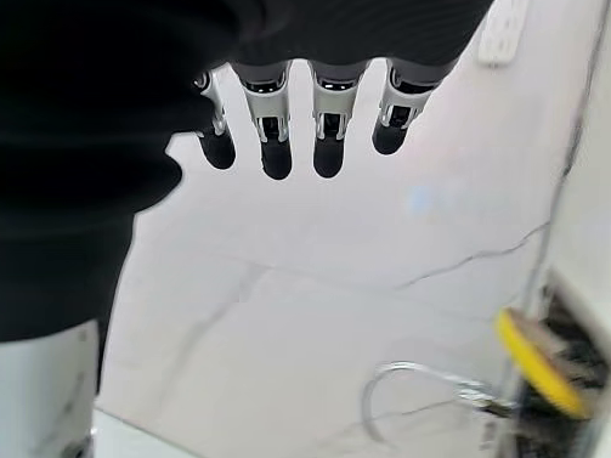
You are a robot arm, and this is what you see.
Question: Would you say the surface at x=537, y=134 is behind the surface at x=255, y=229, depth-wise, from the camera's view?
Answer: no

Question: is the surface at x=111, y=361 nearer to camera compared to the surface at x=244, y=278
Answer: no

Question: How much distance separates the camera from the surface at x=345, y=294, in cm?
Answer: 99.6 centimeters

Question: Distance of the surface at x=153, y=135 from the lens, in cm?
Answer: 6.1 centimeters

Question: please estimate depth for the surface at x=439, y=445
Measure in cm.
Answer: 97.8 centimeters

